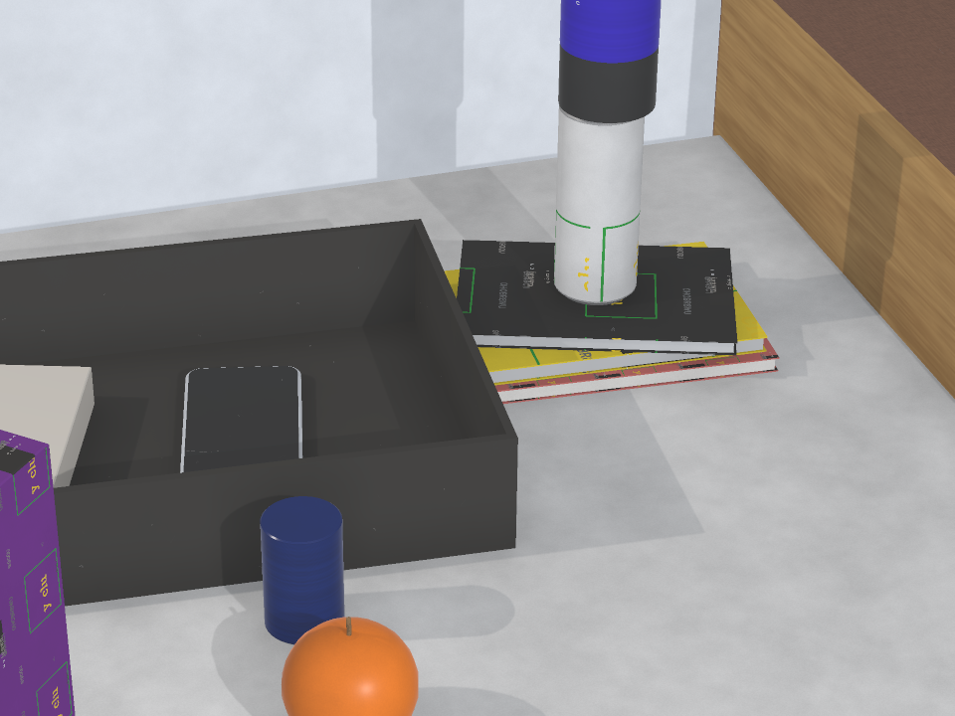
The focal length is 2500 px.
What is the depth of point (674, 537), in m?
1.431
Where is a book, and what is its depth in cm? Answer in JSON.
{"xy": [645, 321], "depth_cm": 157.5}
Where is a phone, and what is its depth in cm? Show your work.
Location: (241, 417)
Edges: (184, 420), (302, 416)
Apparent size = √((302 - 184)² + (420 - 416)²) = 118 px
True size ≈ 7.1 cm
Distance = focal length × true size / apparent size = 2500 × 7.1 / 118 = 150.4 cm
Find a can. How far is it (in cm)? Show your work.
Location: (597, 209)
Edges: (556, 204), (639, 208)
Apparent size = √((639 - 556)² + (208 - 204)²) = 83 px
True size ≈ 5.2 cm
Distance = focal length × true size / apparent size = 2500 × 5.2 / 83 = 156.6 cm
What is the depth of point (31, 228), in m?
1.801
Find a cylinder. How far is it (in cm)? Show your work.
Location: (301, 566)
Edges: (263, 571), (342, 568)
Apparent size = √((342 - 263)² + (571 - 568)²) = 79 px
True size ≈ 4.2 cm
Distance = focal length × true size / apparent size = 2500 × 4.2 / 79 = 132.9 cm
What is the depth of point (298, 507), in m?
1.334
